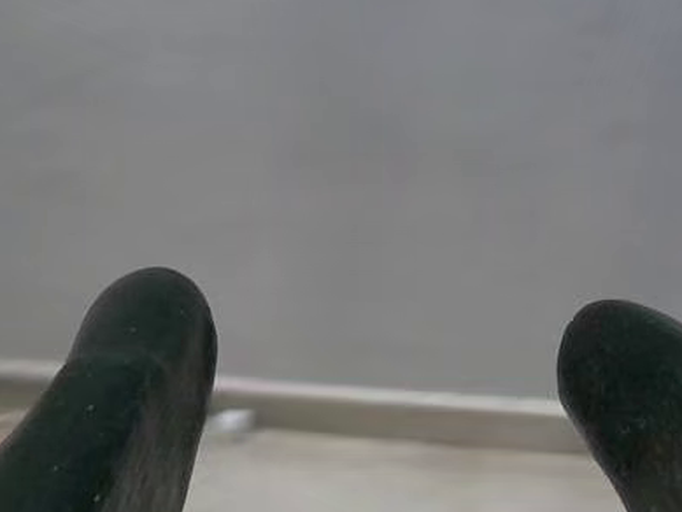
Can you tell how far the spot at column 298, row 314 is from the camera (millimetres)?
I'd say 772 mm.
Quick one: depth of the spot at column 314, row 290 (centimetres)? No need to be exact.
Roughly 75 cm from the viewpoint.
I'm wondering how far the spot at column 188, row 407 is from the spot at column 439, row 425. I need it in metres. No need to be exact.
I'd say 0.81 m.
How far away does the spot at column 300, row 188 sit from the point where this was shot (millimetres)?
I'd say 686 mm.
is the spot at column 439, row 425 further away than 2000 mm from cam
No
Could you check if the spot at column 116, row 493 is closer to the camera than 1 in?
No
